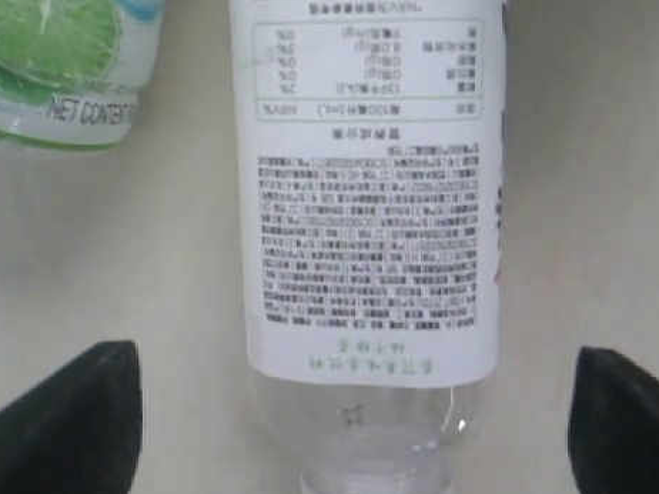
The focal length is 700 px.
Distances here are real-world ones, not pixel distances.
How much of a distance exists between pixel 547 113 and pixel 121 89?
4.51 inches

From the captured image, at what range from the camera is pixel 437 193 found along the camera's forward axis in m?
0.14

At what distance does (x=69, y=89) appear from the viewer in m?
0.16

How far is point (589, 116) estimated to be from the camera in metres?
0.19

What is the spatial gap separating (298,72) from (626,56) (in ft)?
0.33

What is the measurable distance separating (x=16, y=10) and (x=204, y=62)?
6.8 centimetres

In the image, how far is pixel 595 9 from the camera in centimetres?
18.7

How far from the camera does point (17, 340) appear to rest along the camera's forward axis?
0.24m

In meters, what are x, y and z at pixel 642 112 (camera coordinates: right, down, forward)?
(0.087, -0.037, 0.191)

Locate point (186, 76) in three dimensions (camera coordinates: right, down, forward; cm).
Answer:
(-4.3, -5.1, 21.1)

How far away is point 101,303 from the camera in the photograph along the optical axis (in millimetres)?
233

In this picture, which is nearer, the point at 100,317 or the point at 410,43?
the point at 410,43

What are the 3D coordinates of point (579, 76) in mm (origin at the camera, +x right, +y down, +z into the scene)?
(70, -47, 192)

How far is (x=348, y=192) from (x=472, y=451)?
0.379ft

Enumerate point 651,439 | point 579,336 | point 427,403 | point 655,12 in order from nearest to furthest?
point 651,439, point 427,403, point 655,12, point 579,336

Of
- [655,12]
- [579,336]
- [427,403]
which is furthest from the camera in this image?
[579,336]

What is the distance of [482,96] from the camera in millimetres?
142

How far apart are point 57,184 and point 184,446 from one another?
0.10 metres

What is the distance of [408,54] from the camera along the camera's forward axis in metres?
0.14

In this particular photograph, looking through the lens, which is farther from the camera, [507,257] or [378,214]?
[507,257]

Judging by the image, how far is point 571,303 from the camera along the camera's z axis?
0.679 feet

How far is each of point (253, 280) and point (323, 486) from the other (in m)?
0.06
